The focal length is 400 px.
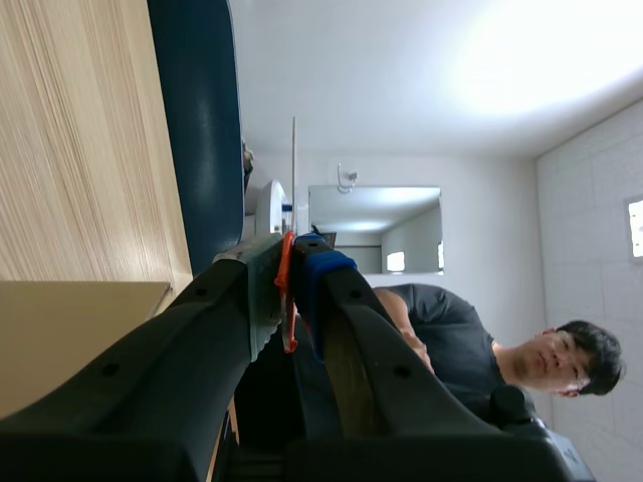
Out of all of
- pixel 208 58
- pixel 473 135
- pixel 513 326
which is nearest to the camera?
pixel 208 58

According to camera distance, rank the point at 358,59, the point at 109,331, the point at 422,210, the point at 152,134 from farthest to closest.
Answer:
the point at 422,210, the point at 358,59, the point at 152,134, the point at 109,331

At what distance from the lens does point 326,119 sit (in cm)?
218.8

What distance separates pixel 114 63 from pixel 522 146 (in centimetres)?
262.4

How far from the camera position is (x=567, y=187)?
7.784ft

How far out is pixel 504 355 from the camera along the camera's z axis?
1.044 m

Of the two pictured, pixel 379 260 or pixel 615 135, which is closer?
pixel 615 135

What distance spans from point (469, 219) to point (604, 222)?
79.4 cm

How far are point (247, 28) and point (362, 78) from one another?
21.99 inches

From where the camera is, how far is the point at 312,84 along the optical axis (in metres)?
1.819

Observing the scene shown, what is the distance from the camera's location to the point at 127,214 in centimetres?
37.9

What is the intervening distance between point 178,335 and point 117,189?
342 mm

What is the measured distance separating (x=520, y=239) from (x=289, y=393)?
217.4 cm

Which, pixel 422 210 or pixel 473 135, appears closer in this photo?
pixel 473 135

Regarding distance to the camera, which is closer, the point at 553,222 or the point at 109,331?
the point at 109,331

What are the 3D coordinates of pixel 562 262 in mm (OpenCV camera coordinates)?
(1448, 148, 2407)

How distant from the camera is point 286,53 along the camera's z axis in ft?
5.204

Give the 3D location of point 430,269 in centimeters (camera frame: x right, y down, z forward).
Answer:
(72.7, 22.0, 278.7)

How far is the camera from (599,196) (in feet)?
6.927

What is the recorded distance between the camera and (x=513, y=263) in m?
2.639

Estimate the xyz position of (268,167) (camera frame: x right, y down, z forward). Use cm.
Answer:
(-40.8, -49.4, 271.9)

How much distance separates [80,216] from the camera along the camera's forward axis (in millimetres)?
301

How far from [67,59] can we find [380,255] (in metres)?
2.895
